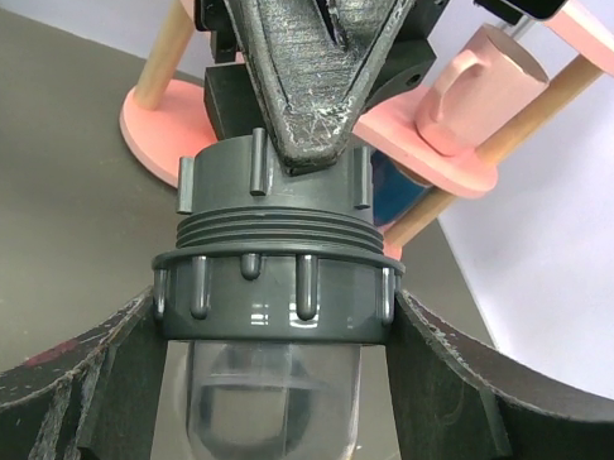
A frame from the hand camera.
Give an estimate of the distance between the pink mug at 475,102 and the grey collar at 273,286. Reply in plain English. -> roughly 16.0 inches
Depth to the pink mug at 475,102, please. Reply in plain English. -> It's 18.1 inches away.
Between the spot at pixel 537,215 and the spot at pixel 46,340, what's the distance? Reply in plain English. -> Approximately 26.4 inches.
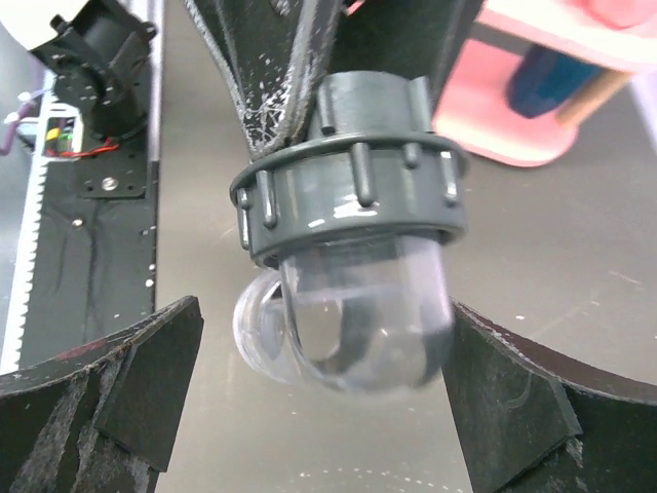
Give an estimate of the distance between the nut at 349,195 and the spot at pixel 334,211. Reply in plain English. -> roughly 0.2 inches
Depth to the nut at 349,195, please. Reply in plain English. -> It's 3.5 inches away.
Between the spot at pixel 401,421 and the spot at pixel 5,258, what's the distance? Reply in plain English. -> Approximately 16.9 inches.
